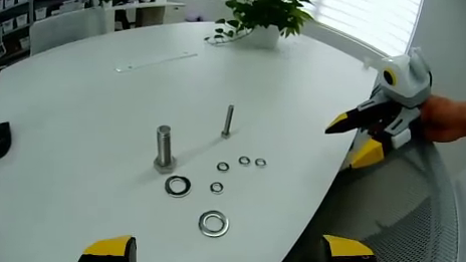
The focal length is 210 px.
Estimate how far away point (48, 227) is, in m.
0.190
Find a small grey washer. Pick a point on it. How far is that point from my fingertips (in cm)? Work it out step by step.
Where the fingertips would meet: at (226, 247), depth ≈ 11.6 cm
Small grey washer: at (214, 213), depth ≈ 26.0 cm
Forward = object depth − fingertip depth = 26.0 − 11.6 = 14.4 cm
Right of the fingertips ≈ -1.2 cm
Down from the fingertips ≈ 2.4 cm
Straight-line distance = √(forward² + right² + down²) = √(14.4² + (-1.2)² + 2.4²) = 14.6 cm
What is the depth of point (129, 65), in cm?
57.3
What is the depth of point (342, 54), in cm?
150.1
